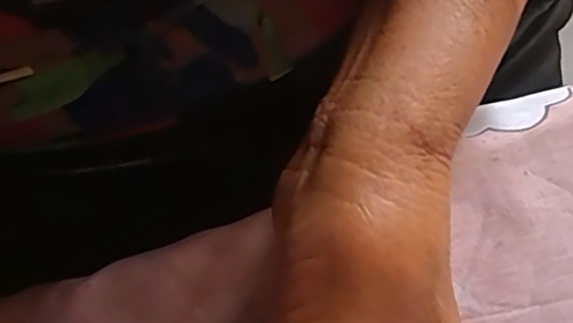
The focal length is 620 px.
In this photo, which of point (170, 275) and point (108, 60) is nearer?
point (108, 60)

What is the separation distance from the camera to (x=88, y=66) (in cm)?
21.3

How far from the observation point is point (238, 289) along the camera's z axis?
0.23 metres

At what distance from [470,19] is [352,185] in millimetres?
63

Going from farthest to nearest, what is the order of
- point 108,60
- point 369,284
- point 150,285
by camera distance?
1. point 150,285
2. point 108,60
3. point 369,284

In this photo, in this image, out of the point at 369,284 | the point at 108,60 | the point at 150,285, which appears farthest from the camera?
the point at 150,285

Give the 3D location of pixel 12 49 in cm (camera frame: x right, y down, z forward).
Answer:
(-8.4, -3.4, 20.1)

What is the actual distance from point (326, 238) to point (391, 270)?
0.058ft

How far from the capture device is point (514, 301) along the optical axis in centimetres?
22.1

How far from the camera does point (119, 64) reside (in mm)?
215

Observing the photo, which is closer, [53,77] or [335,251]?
[335,251]

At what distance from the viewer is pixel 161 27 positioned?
0.21 m

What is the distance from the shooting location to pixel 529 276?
0.22 meters

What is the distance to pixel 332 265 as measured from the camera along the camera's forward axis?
14.6 cm

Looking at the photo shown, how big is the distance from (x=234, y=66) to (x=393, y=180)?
3.85 inches

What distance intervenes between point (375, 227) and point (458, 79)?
1.95 inches

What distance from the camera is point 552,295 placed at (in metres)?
0.22

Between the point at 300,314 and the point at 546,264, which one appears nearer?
the point at 300,314

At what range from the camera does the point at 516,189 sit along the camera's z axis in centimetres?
22.9

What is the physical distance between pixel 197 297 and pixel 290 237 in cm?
8.7

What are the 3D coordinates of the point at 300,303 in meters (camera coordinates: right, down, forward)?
(0.004, 0.035, 0.150)

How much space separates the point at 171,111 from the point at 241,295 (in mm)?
74

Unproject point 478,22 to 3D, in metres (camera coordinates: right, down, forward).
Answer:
(0.056, -0.040, 0.176)
